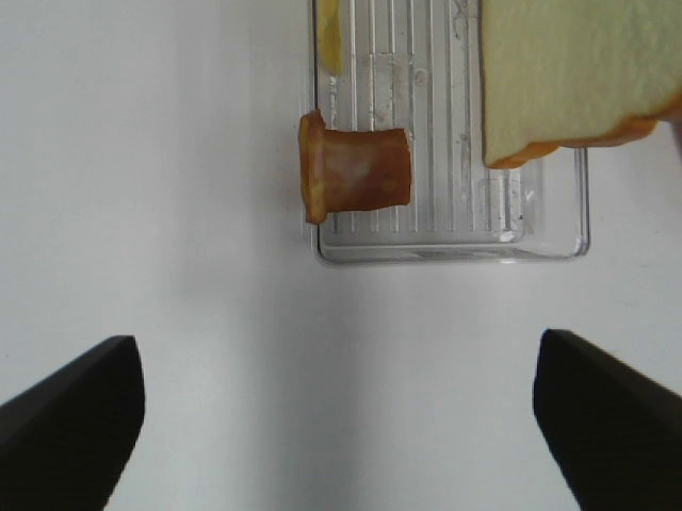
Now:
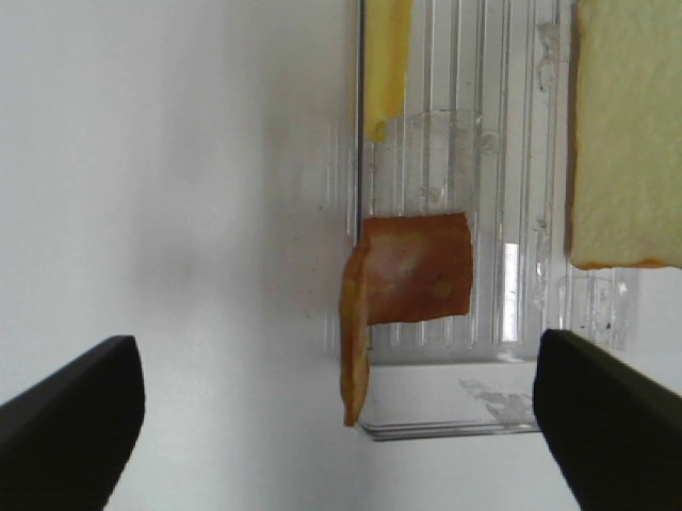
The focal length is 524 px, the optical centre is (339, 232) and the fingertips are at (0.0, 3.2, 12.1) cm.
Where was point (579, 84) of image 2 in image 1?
[483, 30]
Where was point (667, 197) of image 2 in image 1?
[538, 95]
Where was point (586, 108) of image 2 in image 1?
[489, 46]
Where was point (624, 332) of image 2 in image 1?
[534, 221]
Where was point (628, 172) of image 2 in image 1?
[515, 85]
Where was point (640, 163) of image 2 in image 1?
[522, 76]
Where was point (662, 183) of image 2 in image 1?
[534, 86]
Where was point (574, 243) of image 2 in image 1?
[487, 148]
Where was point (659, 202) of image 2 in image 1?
[534, 100]
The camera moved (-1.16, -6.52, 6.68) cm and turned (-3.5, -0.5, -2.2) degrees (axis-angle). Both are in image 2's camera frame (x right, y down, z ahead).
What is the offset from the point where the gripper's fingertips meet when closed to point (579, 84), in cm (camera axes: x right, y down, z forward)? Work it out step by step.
Same point in image 1: (483, 30)
Lens distortion: small
Corrected for the turn = (483, 30) rotated by (3.5, 0.5, 2.2) degrees = (500, -2)
Parallax in y = -2 - 84 = -86 px
Pixels from centre = -2 - 232 = -234 px
Depth = (focal length * move down - pixels from centre * move ahead) / parallax = (524 * (-6.52) - (-234) * 6.68) / (-86) = (-3416.48 - (-1563.12)) / (-86) = -1853.36 / (-86) = 21.6 cm
Right of the camera = (x - centre x) * depth / focal length = (579 - 339) * 21.6 / 524 = 9.9 cm
Down from the camera = (y - centre y) * depth / focal length = (84 - 232) * 21.6 / 524 = -6.1 cm
Offset = (right, down, depth) - fingertips = (9.9, -6.1, 21.6) - (0.0, 3.2, 12.1) = (9.9, -9.3, 9.5) cm
Between the fingers? no
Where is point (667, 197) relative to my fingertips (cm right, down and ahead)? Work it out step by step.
Same point in image 1: (538, 95)
Lens distortion: small
Corrected for the turn = (538, 95) rotated by (3.5, 0.5, 2.2) degrees = (553, 68)
Parallax in y = 68 - 197 = -129 px
Pixels from centre = 68 - 232 = -164 px
Depth = (focal length * move down - pixels from centre * move ahead) / parallax = (524 * (-6.52) - (-164) * 6.68) / (-129) = (-3416.48 - (-1095.52)) / (-129) = -2320.96 / (-129) = 18.0 cm
Right of the camera ≈ 11.1 cm
Down from the camera ≈ -1.2 cm
Offset = (right, down, depth) - fingertips = (11.1, -1.2, 18.0) - (0.0, 3.2, 12.1) = (11.1, -4.4, 5.9) cm
Between the fingers? no
